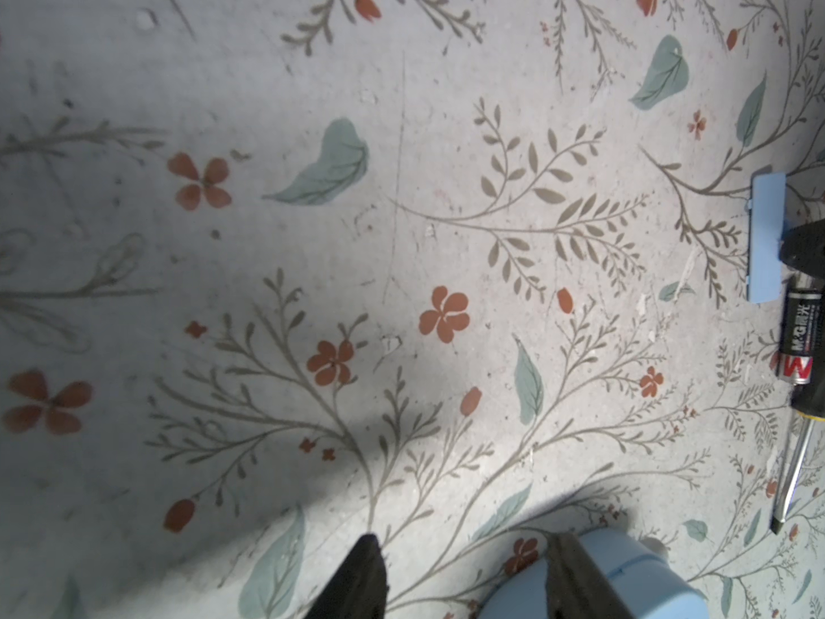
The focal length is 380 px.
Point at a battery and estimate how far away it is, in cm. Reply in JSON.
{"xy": [802, 299], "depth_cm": 19.5}
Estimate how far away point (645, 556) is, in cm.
14.4
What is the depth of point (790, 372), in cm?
20.3
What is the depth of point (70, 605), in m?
0.09
